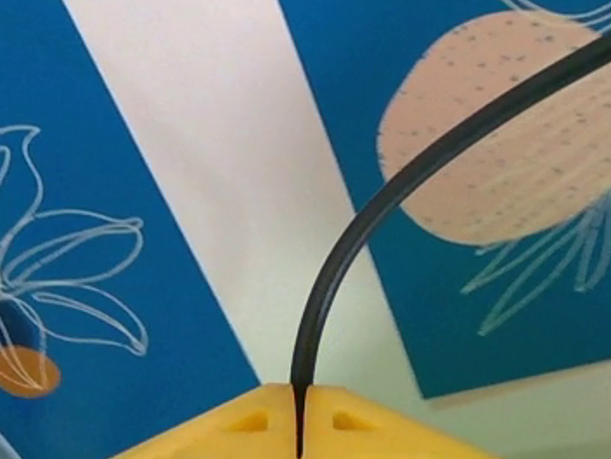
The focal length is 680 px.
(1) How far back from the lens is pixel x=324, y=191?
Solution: ~0.471 m.
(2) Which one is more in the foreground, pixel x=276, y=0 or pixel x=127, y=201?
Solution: Pixel x=276, y=0.
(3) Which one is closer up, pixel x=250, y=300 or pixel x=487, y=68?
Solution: Pixel x=487, y=68.
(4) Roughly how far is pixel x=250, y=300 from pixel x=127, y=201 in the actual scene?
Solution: ~0.122 m.
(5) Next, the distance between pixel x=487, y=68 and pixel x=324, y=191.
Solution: ~0.135 m.
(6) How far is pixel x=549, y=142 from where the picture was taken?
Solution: ~0.447 m.
